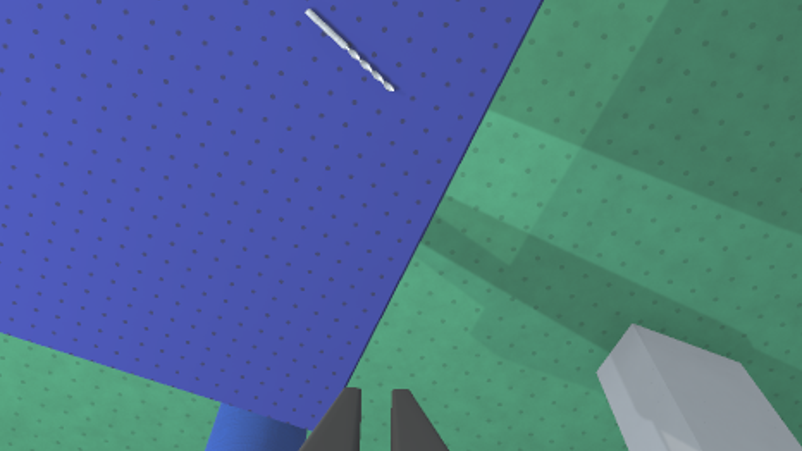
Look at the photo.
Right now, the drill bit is 19.3 centimeters from the gripper tips.
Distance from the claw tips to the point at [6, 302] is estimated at 32.1 centimeters.
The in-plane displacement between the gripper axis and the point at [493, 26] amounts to 5.4 centimeters right and 6.3 centimeters up.
